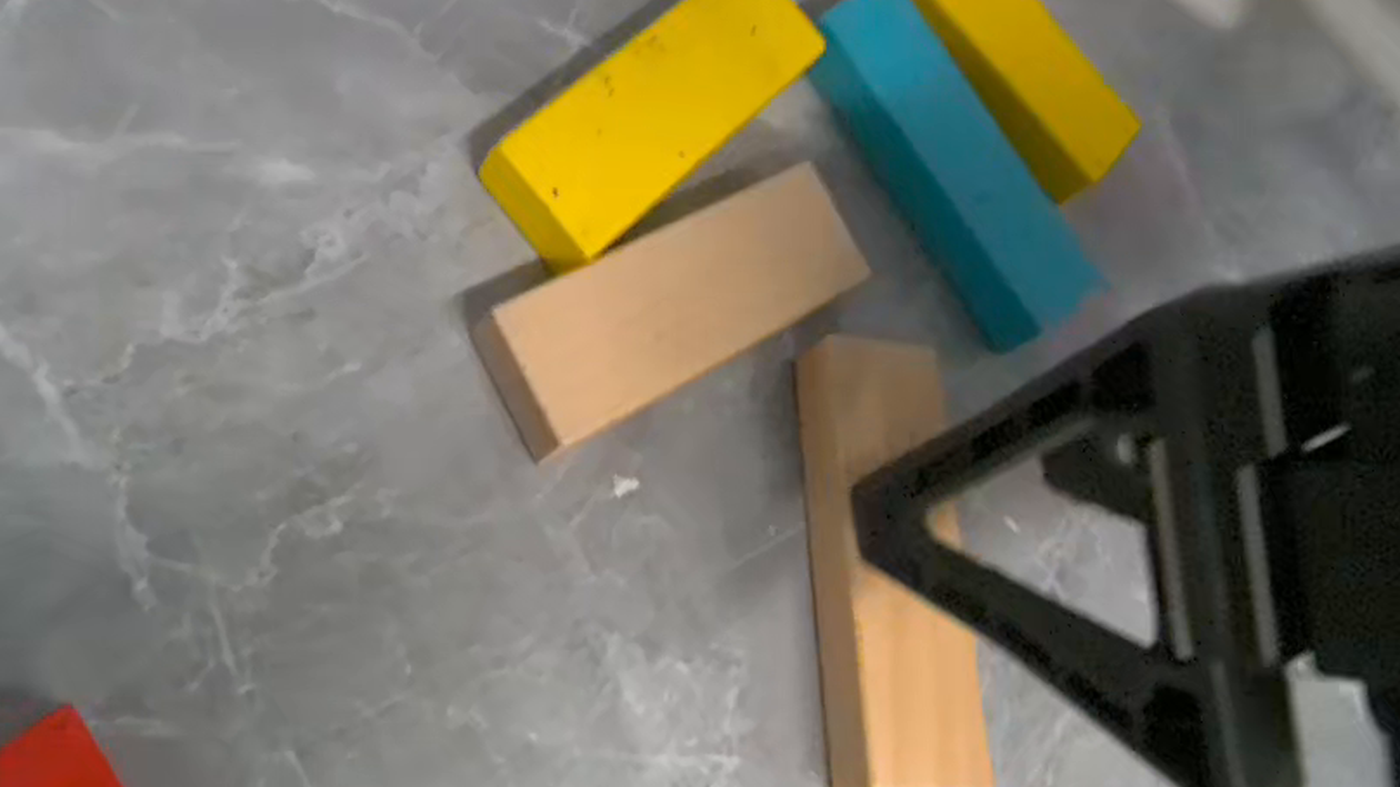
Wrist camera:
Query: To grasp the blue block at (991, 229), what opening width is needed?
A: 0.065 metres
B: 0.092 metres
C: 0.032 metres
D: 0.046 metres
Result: C
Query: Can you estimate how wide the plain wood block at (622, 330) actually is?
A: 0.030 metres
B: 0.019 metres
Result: A
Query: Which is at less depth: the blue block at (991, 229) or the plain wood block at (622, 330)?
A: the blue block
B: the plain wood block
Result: B
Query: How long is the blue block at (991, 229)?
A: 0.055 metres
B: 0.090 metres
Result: B
